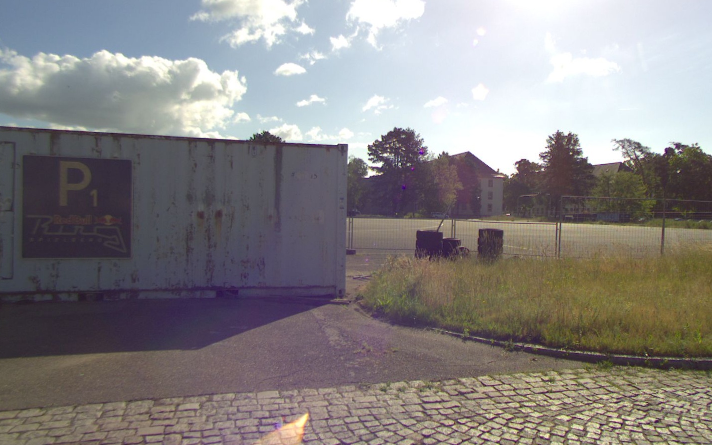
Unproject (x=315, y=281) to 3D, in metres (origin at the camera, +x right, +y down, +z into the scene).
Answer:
(-0.69, 0.99, 8.70)

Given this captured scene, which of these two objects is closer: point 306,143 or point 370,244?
point 306,143

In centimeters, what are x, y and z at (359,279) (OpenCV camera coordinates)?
(9, 119, 1064)

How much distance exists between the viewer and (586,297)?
7.06 m

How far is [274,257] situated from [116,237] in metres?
2.45

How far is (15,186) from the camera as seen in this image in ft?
25.1

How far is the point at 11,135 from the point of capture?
7.63m

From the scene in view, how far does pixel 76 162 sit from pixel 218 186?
208 cm

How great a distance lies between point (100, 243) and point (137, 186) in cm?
100

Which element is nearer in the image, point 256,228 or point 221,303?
point 221,303

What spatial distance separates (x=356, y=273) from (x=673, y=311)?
6.68 meters

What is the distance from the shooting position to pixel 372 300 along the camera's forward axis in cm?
813

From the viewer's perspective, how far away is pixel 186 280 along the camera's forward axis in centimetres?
821

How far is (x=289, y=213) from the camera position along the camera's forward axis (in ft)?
28.2

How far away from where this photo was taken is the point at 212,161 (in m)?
8.23

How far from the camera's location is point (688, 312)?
6373 mm

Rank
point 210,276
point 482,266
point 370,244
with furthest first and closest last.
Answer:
point 370,244 > point 482,266 > point 210,276

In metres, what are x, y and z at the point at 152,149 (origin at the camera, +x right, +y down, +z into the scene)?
(-3.23, -1.12, 8.05)

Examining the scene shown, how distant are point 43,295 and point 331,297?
441cm

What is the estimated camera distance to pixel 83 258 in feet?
26.0

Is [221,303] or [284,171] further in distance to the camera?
[284,171]

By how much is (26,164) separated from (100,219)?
1.27 meters

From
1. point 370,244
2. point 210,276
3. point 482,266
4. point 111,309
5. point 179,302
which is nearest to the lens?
point 111,309
